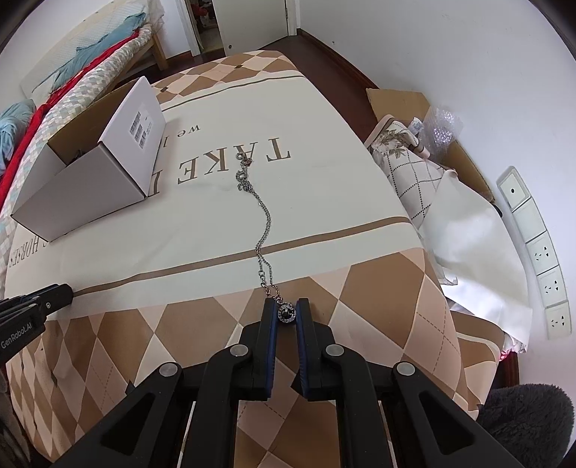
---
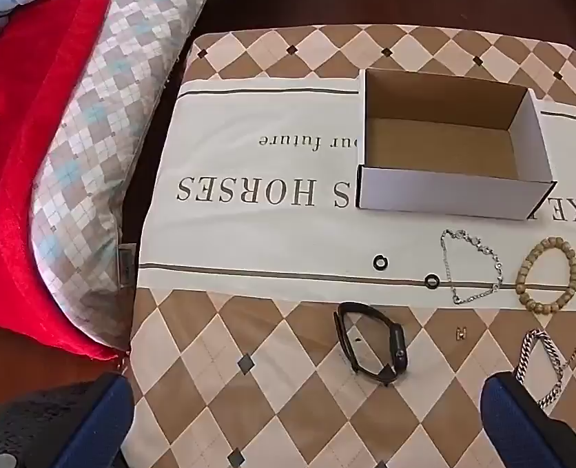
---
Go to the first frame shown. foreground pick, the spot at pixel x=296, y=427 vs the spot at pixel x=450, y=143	the spot at pixel x=296, y=427
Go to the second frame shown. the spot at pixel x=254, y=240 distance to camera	39.8cm
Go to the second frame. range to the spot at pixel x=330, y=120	45.1cm
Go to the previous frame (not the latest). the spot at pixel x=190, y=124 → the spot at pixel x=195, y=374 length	23.4cm
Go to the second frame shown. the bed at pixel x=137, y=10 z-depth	57.2cm
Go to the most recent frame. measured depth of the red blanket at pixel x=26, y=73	48.4cm
